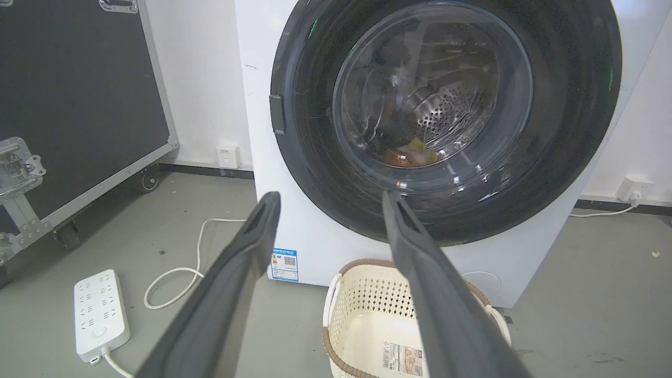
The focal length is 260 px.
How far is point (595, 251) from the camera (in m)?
0.81
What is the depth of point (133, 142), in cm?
92.8
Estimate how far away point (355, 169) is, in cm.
48.7
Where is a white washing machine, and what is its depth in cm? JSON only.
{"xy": [315, 246], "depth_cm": 59.0}
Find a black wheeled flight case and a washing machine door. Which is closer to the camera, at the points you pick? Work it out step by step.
Black wheeled flight case: at (79, 104), depth ≈ 72.0 cm
Washing machine door: at (572, 131), depth ≈ 35.8 cm
Comparison: 35.8 < 72.0
Closer: washing machine door
